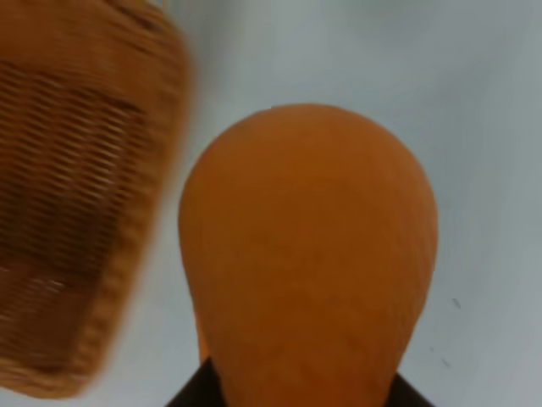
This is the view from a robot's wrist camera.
What is the distance between the basket near (75, 211) and the spot at pixel (18, 98), measured point to point, in millimetres?
Answer:
83 mm
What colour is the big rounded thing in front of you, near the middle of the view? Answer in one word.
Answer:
Orange
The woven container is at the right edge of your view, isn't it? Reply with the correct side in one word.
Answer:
Left
Along the viewing direction, how far away is the basket near (75, 211), in millimetres?
Answer:
338 mm
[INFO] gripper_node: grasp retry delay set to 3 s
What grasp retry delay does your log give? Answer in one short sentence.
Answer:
The grasp retry delay is 3 s.
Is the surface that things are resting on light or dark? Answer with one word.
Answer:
Light
